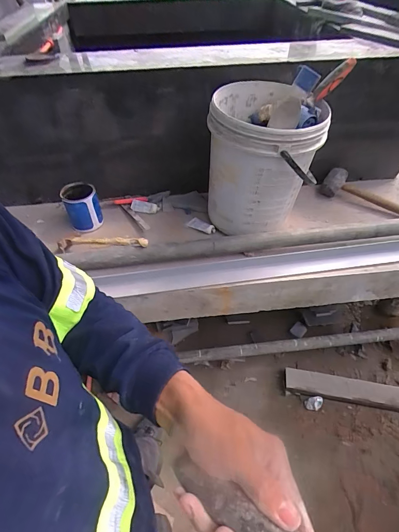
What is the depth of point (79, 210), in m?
0.989
